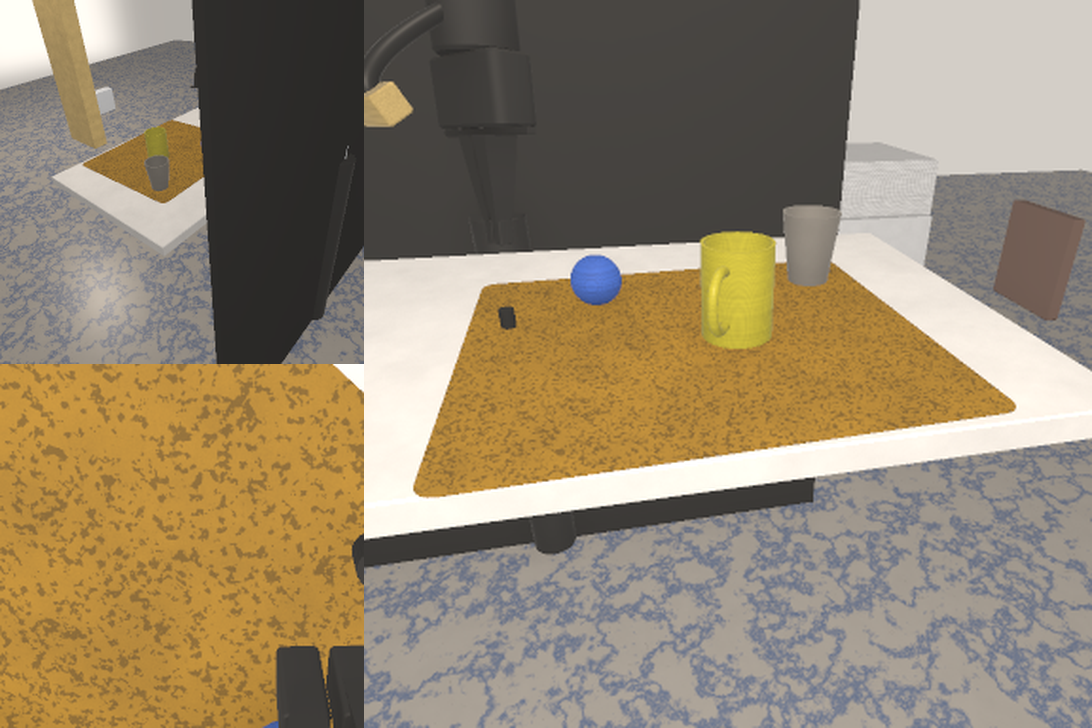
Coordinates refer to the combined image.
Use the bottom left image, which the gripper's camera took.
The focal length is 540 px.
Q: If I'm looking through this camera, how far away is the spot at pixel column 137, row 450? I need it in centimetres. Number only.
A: 21.7
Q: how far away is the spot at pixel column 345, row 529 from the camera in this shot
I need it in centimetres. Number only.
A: 21.2
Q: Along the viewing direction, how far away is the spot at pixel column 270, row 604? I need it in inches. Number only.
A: 9.1
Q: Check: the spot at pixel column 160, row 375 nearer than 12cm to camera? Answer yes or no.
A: no
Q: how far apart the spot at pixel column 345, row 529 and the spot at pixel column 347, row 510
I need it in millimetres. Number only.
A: 8
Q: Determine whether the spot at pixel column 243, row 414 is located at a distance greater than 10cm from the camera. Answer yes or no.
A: yes
